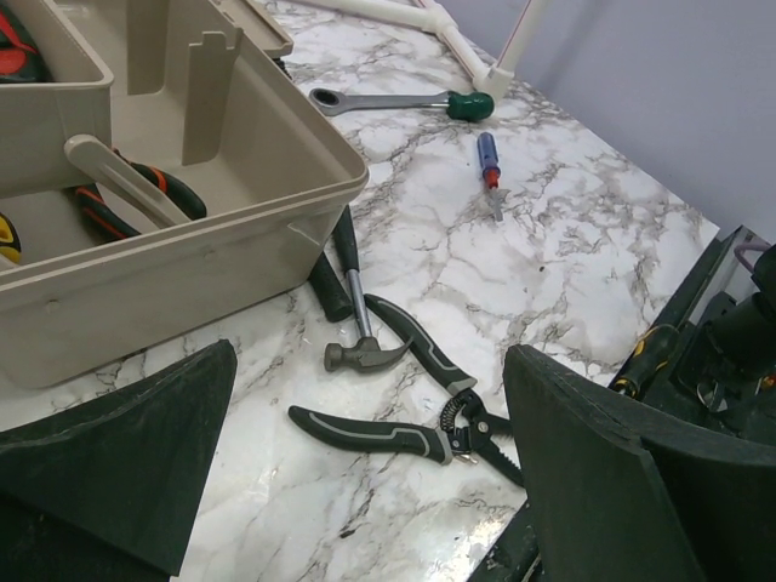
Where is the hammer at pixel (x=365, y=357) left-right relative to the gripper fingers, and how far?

left by 11 millimeters

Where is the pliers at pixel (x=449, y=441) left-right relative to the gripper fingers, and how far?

right by 44 millimeters

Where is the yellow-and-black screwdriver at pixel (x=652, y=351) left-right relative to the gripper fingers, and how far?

right by 245 millimeters

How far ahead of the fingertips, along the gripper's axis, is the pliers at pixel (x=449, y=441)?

43 millimeters

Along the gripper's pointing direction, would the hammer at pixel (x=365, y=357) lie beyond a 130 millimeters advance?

no

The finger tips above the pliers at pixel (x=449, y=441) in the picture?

yes

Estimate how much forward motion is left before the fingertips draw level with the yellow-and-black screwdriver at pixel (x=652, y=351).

157 millimeters

